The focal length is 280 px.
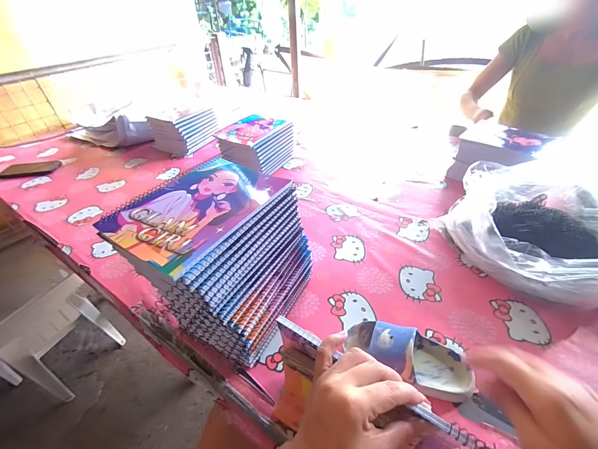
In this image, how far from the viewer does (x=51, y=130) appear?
4.103 ft

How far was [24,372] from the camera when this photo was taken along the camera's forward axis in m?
1.073

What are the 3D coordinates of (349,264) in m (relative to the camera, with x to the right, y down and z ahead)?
(0.105, 0.083, 0.573)

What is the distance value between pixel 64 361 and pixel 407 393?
1.676m

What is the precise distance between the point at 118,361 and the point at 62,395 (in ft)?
0.701

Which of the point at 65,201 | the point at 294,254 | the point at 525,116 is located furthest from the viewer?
the point at 525,116

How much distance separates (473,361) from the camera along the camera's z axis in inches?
9.96

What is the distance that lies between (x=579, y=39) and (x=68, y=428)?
230.7 cm

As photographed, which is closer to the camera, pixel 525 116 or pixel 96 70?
pixel 525 116

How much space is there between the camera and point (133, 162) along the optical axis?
947mm

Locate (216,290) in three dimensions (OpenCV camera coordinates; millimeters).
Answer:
(-91, 72, 305)

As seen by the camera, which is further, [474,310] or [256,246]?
[474,310]

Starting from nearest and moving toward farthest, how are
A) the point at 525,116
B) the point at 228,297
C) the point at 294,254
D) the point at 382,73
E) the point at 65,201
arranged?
the point at 228,297 < the point at 294,254 < the point at 65,201 < the point at 525,116 < the point at 382,73

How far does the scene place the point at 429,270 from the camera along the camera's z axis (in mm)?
552

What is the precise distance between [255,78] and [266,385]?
2.255m

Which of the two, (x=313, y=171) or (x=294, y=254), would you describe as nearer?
(x=294, y=254)

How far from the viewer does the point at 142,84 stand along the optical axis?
4.851ft

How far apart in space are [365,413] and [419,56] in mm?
1868

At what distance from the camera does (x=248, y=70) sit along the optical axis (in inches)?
81.31

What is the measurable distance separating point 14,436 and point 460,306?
1.634m

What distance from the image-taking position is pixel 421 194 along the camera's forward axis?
0.757 m

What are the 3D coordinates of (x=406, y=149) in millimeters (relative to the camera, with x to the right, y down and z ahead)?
(384, -269, 989)

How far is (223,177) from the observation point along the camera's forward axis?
1.308 ft
